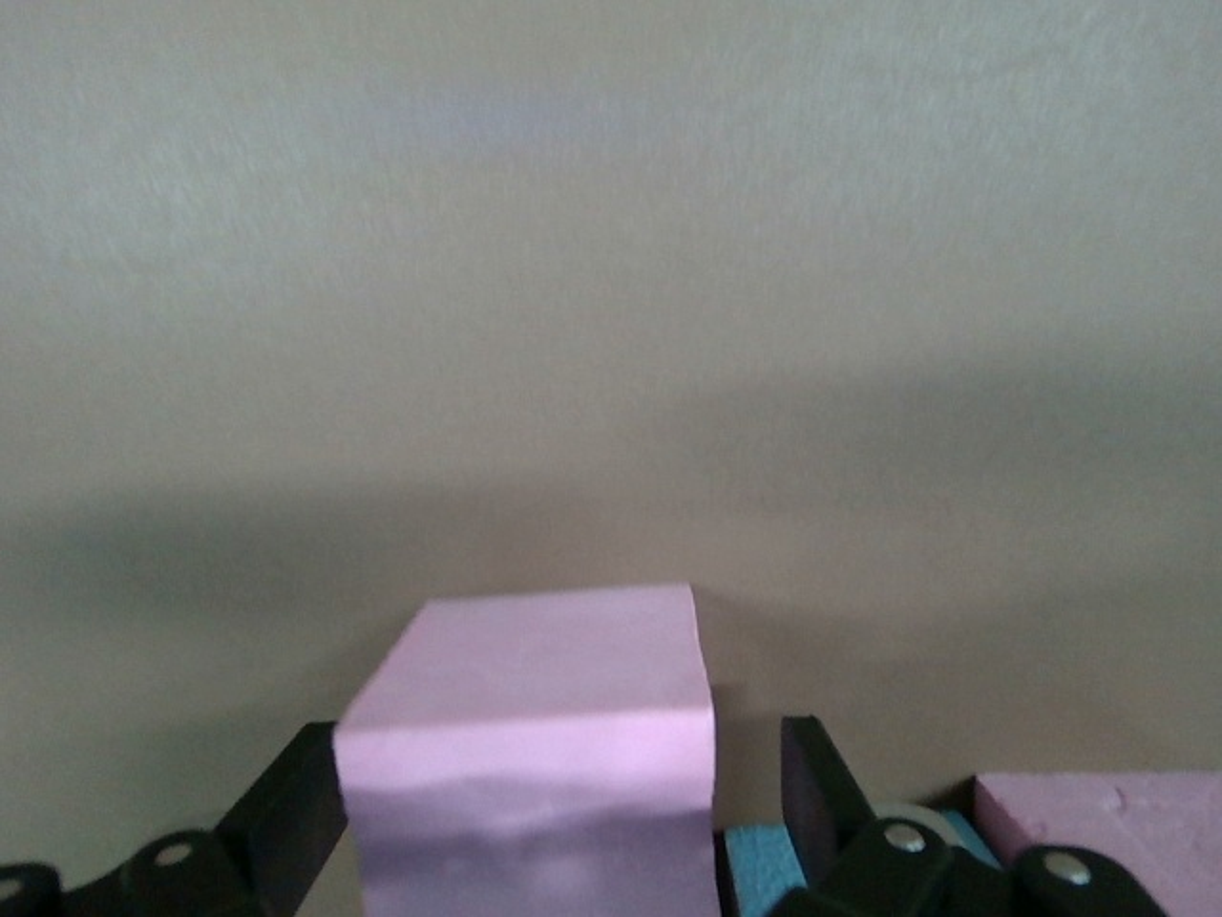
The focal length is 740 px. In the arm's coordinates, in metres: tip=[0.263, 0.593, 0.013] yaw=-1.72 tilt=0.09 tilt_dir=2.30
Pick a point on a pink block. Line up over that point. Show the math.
Pink block: at (535, 707)
Going straight down, the gripper lands at: (567, 730)
Gap right in the image ≈ -0.001 m
Gap up in the image ≈ 0.027 m
Image right, in the arm's axes = (cos(yaw), sin(yaw)) = (cos(-1.72), sin(-1.72)) = (-0.149, -0.989)
Image up, in the arm's axes = (-sin(yaw), cos(yaw)) = (0.989, -0.149)
Move = gap right × image right + gap up × image up = -0.001 × (-0.149, -0.989) + 0.027 × (0.989, -0.149) = (0.027, -0.003) m
Target = tip + move = (0.263, 0.593) + (0.027, -0.003) = (0.290, 0.590) m
Distance to move = √(0.027² + (-0.003)²) = 0.027 m
Already lined up (within 0.02 m)? 0.027 ≥ 0.02, so no
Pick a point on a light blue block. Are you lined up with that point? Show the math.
Light blue block: at (755, 860)
Going straight down, the gripper lands at: (567, 730)
Gap right in the image ≈ 0.043 m
Gap up in the image ≈ -0.035 m
Image right, in the arm's axes = (cos(yaw), sin(yaw)) = (cos(-1.72), sin(-1.72)) = (-0.149, -0.989)
Image up, in the arm's axes = (-sin(yaw), cos(yaw)) = (0.989, -0.149)
Move = gap right × image right + gap up × image up = 0.043 × (-0.149, -0.989) + (-0.035) × (0.989, -0.149) = (-0.041, -0.037) m
Target = tip + move = (0.263, 0.593) + (-0.041, -0.037) = (0.222, 0.556) m
Distance to move = √((-0.041)² + (-0.037)²) = 0.055 m
Lined up (within 0.02 m)? 0.055 ≥ 0.02, so no
